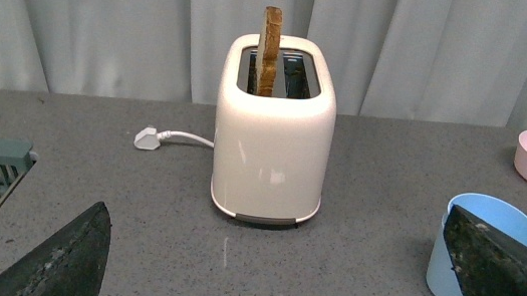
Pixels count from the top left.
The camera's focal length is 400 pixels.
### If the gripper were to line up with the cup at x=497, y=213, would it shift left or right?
right

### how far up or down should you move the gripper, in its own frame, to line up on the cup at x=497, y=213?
19.4 centimeters down

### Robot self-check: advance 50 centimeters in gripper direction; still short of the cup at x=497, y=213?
no

